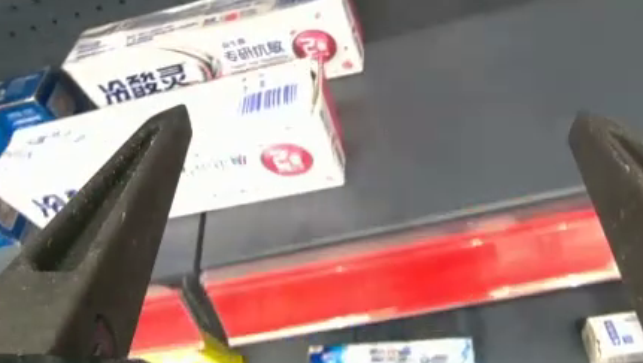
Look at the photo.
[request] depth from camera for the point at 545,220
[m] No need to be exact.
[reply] 0.23 meters
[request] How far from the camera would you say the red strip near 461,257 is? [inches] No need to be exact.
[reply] 10 inches
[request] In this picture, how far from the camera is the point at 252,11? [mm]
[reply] 296 millimeters
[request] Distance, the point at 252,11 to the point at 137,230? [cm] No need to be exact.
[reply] 23 centimeters
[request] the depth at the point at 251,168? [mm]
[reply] 263 millimeters
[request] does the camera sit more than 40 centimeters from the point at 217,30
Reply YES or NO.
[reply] NO
